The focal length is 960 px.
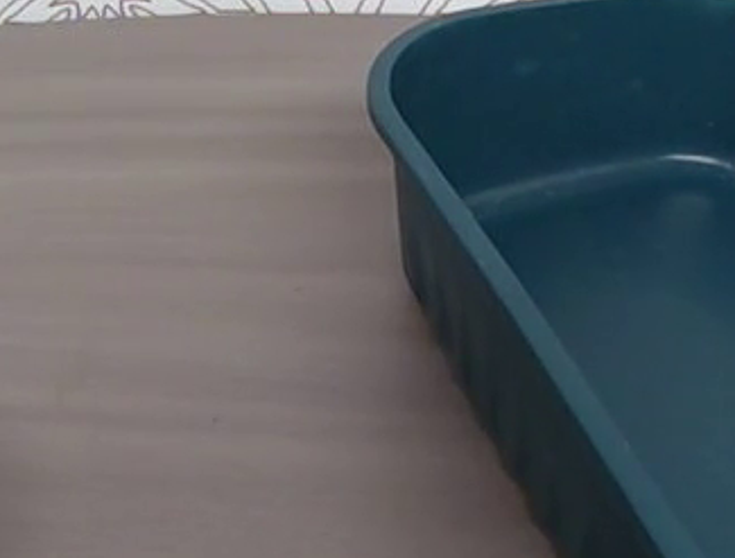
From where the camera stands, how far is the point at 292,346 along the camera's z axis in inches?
10.22

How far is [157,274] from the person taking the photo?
0.280m

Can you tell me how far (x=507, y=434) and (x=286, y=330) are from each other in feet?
0.251

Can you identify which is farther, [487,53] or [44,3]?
[44,3]

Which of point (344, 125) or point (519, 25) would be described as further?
point (344, 125)

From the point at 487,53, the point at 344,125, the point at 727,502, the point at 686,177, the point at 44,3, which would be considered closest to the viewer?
the point at 727,502

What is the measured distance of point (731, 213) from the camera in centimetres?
29.8

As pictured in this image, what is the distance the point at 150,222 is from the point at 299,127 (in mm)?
72

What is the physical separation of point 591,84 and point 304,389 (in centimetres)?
13.6

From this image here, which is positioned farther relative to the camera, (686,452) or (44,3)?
(44,3)

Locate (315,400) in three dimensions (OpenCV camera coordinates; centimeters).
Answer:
(-1.3, 3.1, 24.4)

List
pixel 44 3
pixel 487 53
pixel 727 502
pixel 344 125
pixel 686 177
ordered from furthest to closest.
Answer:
pixel 44 3 > pixel 344 125 > pixel 686 177 > pixel 487 53 > pixel 727 502

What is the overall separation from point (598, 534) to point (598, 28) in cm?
17.3

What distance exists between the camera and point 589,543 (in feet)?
0.592

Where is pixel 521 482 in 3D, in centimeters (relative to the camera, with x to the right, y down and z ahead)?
(3.6, 4.6, 21.5)

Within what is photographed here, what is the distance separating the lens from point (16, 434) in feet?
0.762

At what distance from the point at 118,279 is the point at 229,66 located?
133 mm

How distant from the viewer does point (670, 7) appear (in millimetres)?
290

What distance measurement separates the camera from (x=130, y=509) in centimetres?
21.7

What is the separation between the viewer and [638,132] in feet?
1.019

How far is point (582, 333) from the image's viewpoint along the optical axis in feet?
0.854

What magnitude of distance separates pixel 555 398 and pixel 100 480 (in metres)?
0.116

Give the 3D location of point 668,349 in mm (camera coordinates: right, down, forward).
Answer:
(84, 18, 256)
